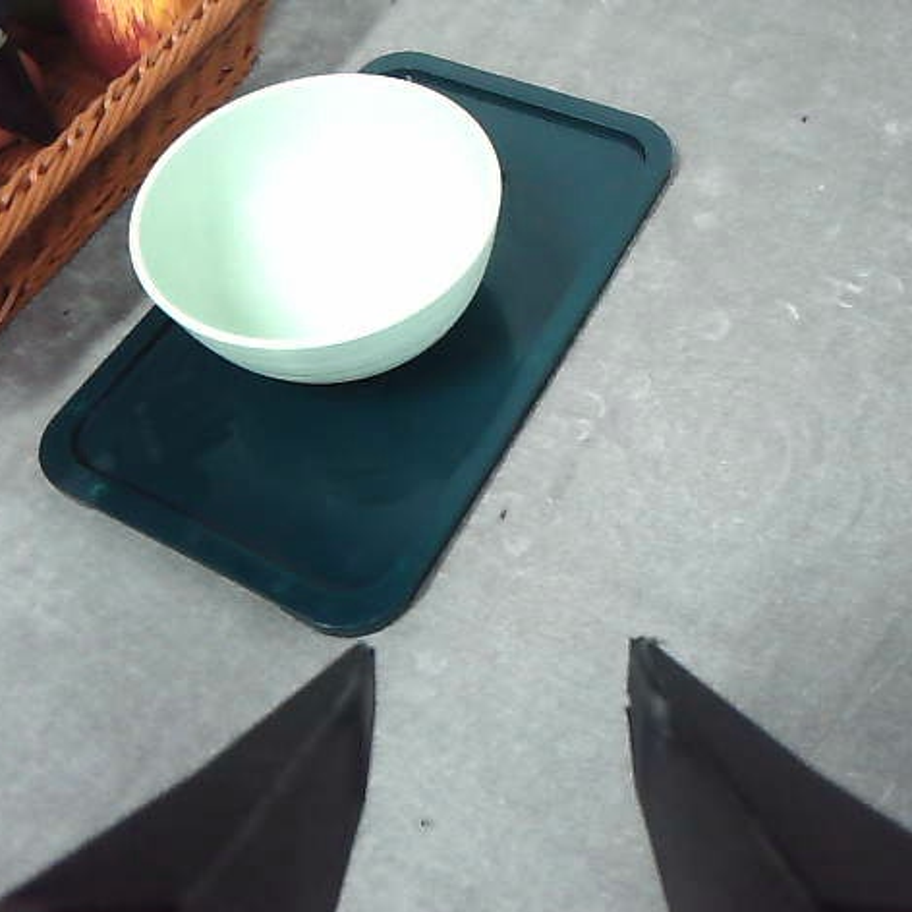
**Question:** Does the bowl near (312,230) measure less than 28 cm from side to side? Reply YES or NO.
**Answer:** YES

